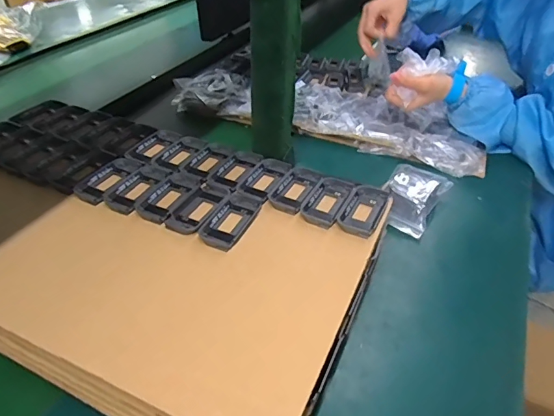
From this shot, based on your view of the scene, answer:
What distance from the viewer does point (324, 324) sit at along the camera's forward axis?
0.343m

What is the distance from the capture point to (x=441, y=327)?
17.17 inches

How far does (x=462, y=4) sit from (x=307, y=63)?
32.0 cm

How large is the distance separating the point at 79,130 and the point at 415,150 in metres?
0.473

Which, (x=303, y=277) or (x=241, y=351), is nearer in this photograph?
(x=241, y=351)

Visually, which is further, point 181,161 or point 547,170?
point 547,170

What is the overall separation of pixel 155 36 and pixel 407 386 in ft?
3.459

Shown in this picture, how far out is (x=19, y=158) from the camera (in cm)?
50.0

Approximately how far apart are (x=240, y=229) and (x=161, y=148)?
7.13 inches

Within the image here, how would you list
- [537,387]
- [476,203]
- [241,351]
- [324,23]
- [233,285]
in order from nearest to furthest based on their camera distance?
[241,351], [233,285], [476,203], [537,387], [324,23]

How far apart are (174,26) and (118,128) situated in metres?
0.761

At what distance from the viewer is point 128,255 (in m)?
0.398

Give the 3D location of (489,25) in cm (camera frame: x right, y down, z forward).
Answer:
(43.4, -37.3, 87.3)

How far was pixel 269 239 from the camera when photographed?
41.0 cm

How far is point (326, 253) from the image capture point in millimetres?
399

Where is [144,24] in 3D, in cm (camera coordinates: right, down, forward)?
(-35.7, -49.5, 115.4)

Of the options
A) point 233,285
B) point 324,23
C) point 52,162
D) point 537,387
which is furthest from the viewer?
point 324,23

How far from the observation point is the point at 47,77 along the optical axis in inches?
35.96

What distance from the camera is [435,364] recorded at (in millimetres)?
401

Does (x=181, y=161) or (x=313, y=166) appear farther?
(x=313, y=166)

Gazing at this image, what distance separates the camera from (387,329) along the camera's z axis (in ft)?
1.392

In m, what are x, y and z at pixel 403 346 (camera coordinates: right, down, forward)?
(0.122, 0.133, 0.412)
